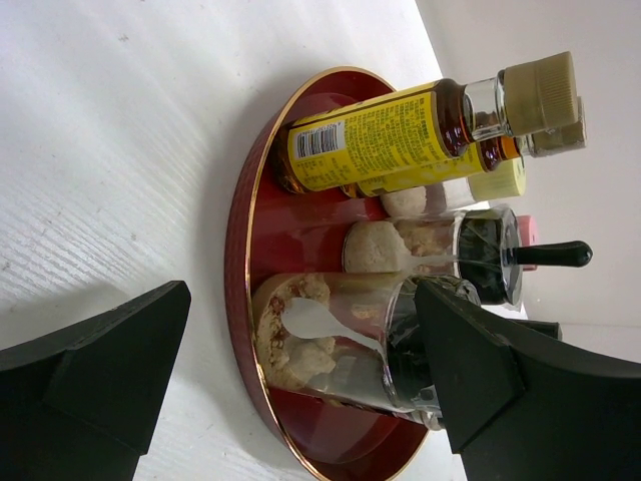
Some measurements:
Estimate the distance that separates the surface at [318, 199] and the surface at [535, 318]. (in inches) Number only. 32.8
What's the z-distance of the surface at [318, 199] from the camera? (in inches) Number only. 10.7
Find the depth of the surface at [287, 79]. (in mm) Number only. 257
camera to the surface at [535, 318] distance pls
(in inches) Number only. 35.3
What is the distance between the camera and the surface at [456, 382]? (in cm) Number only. 10.6
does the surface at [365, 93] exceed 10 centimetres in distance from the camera yes
